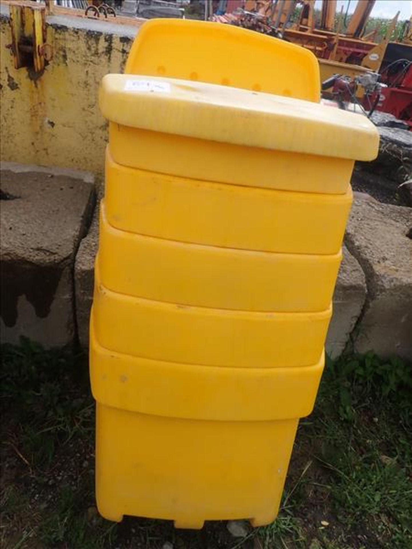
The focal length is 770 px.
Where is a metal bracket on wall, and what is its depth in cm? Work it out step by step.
Pixel: (29, 37)
Edges: (24, 4), (34, 71)
Size in pixels = √((34 - 24)² + (71 - 4)²) = 68 px
Physical size ≈ 31.5 cm
Distance from the camera = focal length · physical size / size in pixels = 770 · 31.5 / 68 = 356.7 cm
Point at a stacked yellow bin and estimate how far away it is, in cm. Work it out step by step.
Pixel: (213, 270)
Edges: (186, 524), (237, 28)
Size in pixels = √((237 - 186)² + (524 - 28)²) = 499 px
Physical size ≈ 152.8 cm
Distance from the camera = focal length · physical size / size in pixels = 770 · 152.8 / 499 = 235.8 cm
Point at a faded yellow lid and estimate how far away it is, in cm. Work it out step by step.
Pixel: (237, 116)
Edges: (101, 94), (378, 140)
Size in pixels = √((378 - 101)² + (140 - 94)²) = 281 px
Physical size ≈ 78.6 cm
Distance from the camera = focal length · physical size / size in pixels = 770 · 78.6 / 281 = 215.4 cm
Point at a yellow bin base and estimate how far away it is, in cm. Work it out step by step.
Pixel: (190, 468)
Edges: (96, 465), (285, 471)
Size in pixels = √((285 - 96)² + (471 - 465)²) = 189 px
Physical size ≈ 65.6 cm
Distance from the camera = focal length · physical size / size in pixels = 770 · 65.6 / 189 = 267.3 cm
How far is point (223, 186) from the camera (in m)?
2.225
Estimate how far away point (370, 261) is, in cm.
365.9
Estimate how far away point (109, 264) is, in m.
2.341
